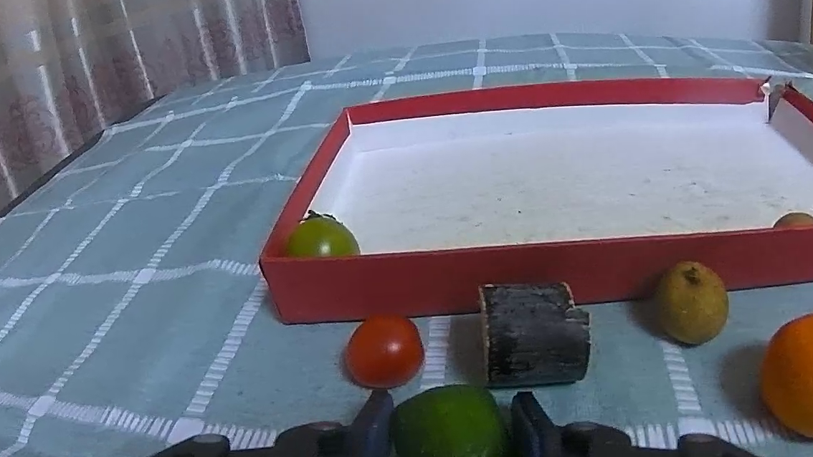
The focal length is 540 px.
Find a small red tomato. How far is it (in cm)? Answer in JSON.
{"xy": [385, 349], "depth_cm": 17.9}
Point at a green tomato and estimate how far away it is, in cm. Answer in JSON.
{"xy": [317, 236], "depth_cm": 21.5}
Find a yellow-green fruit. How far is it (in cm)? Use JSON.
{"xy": [691, 300], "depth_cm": 17.5}
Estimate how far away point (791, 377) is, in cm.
13.8
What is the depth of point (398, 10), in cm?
115.1
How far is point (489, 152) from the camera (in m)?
0.33
